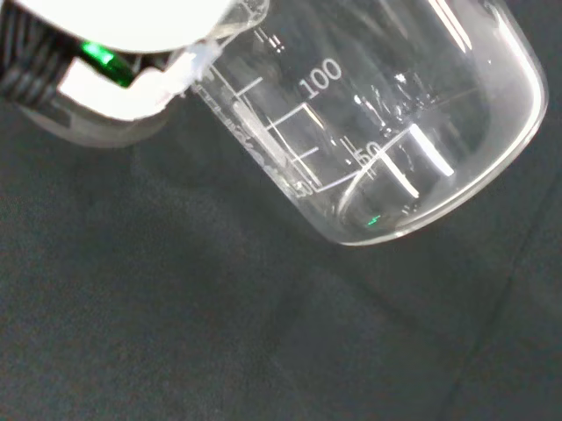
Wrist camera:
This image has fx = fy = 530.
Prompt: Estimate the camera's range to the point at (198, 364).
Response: 26.1 cm or so.

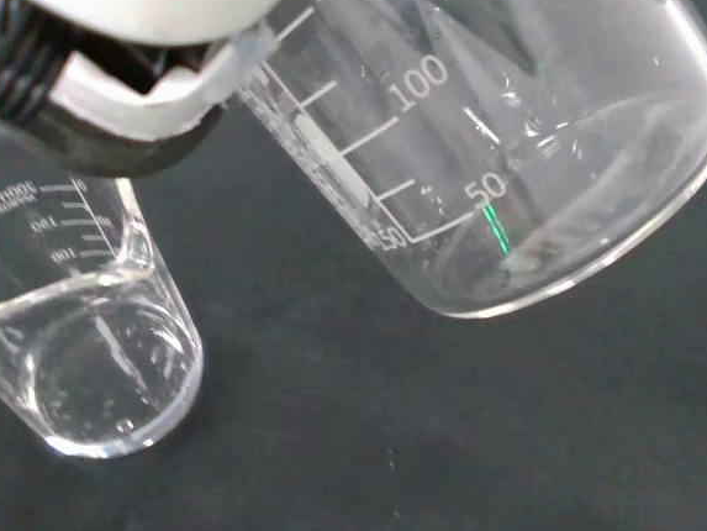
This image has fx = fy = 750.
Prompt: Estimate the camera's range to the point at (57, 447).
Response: 26.5 cm or so.

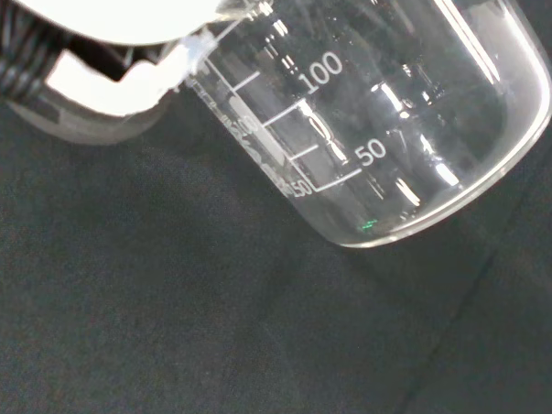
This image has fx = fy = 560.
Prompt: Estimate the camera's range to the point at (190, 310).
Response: 27.6 cm or so.

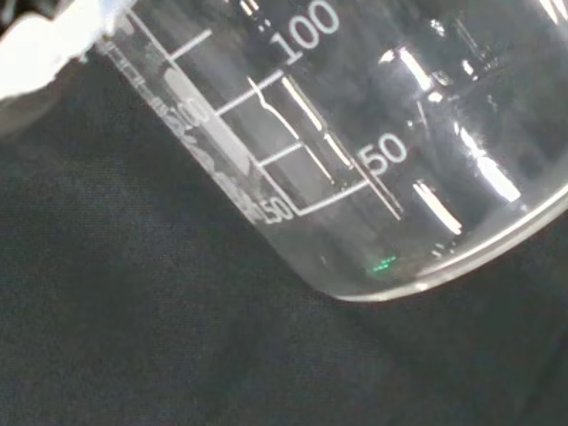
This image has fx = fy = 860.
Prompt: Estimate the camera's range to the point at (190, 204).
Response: 27.9 cm or so.

